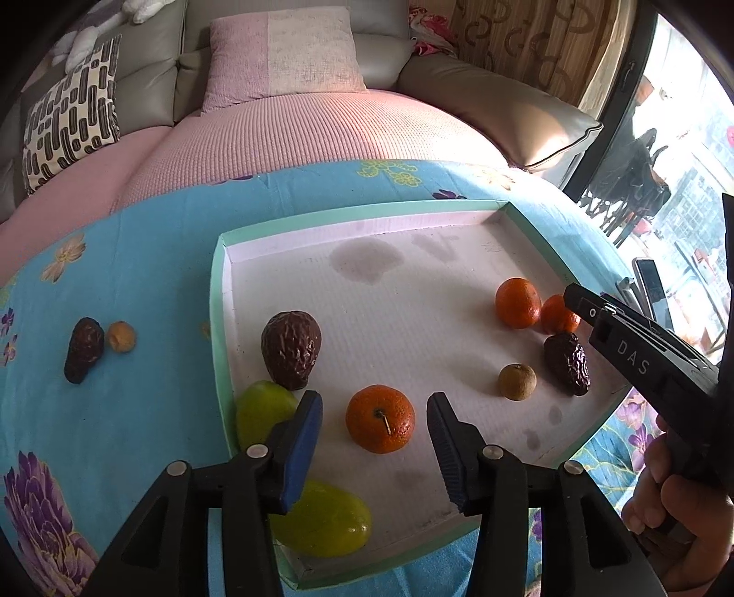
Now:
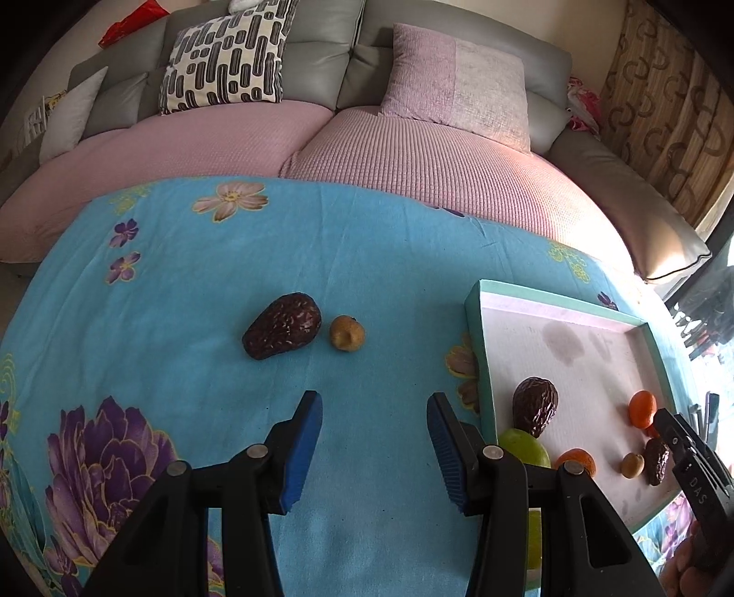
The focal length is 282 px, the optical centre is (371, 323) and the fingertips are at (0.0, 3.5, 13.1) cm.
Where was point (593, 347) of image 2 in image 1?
[422, 251]
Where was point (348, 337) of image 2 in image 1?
[116, 340]
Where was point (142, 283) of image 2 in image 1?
[19, 356]
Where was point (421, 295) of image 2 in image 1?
[186, 273]
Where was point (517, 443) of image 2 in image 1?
[244, 398]
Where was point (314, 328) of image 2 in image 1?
[94, 342]
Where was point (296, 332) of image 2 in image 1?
[82, 351]
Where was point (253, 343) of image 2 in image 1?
[67, 370]
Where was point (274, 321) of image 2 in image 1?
[71, 348]
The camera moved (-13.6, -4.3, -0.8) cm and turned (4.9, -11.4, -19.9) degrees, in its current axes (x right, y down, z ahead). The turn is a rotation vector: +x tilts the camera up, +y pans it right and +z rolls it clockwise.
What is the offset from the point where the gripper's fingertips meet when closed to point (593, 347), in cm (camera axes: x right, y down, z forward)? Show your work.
Same point in image 1: (422, 251)
Lens distortion: too large to triangulate
Depth ≈ 23.5 cm
Right of the camera ≈ 24.0 cm
Down from the camera ≈ 2.6 cm
Offset = (right, down, depth) - fingertips = (24.0, 2.6, 23.5) - (0.0, 3.5, 13.1) = (24.0, -0.9, 10.4) cm
Between the fingers? no
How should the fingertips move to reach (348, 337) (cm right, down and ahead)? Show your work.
Same point in image 1: (116, 340)
Lens distortion: too large to triangulate
Depth ≈ 18.4 cm
Right of the camera = (x - centre x) × depth / focal length = (348 - 371) × 18.4 / 282 = -1.5 cm
Down from the camera = (y - centre y) × depth / focal length = (337 - 323) × 18.4 / 282 = 0.9 cm
Offset = (right, down, depth) - fingertips = (-1.5, 0.9, 18.4) - (0.0, 3.5, 13.1) = (-1.5, -2.6, 5.3) cm
Between the fingers? no
